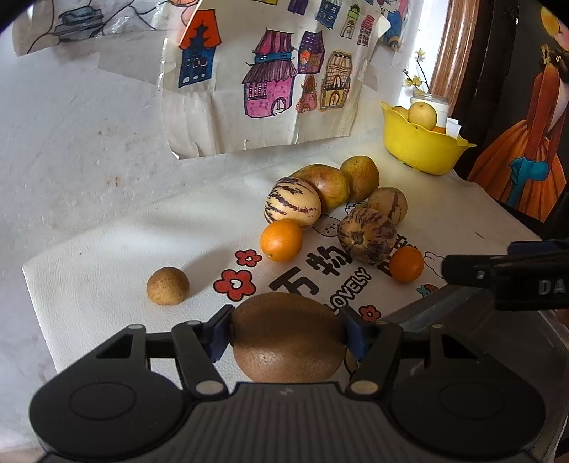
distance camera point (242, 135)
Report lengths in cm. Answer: 28.0 cm
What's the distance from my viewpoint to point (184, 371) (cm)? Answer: 6.5 cm
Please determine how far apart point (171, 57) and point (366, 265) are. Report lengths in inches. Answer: 10.5 in
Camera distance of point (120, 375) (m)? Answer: 0.056 m
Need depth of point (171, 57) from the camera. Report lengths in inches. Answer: 6.8 in
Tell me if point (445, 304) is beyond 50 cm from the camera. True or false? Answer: false
